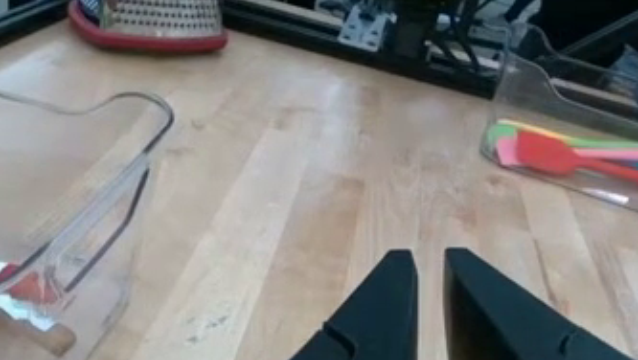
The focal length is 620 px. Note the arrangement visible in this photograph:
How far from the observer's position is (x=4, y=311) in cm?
27.9

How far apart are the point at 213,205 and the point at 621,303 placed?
0.966 ft

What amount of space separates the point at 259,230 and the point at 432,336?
13.1 centimetres

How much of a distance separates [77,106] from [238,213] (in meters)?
0.179

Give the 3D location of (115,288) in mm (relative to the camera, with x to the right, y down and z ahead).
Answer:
(-108, 58, 343)

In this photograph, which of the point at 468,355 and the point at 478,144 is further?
the point at 478,144

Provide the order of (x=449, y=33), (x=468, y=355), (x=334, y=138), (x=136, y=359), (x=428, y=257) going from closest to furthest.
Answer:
(x=468, y=355) < (x=136, y=359) < (x=428, y=257) < (x=334, y=138) < (x=449, y=33)

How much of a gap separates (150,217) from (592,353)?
36.4 centimetres

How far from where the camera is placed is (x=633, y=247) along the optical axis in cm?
49.8

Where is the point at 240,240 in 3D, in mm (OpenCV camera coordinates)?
(-49, 38, 402)

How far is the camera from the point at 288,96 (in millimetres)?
618

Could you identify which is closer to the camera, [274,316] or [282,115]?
[274,316]

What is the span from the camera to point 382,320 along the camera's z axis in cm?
7.7

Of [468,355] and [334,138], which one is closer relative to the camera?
[468,355]

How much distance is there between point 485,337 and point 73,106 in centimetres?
48.8

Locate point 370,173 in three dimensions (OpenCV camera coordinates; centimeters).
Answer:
(4.4, -0.6, 51.6)

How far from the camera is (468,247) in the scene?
450 millimetres

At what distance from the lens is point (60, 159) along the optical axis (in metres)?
0.438

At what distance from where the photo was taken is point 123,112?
518mm

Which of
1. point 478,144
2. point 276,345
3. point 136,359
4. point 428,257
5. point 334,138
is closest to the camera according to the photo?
point 136,359

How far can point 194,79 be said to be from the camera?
0.601m

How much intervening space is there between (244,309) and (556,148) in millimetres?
374

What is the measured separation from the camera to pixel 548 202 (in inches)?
21.21
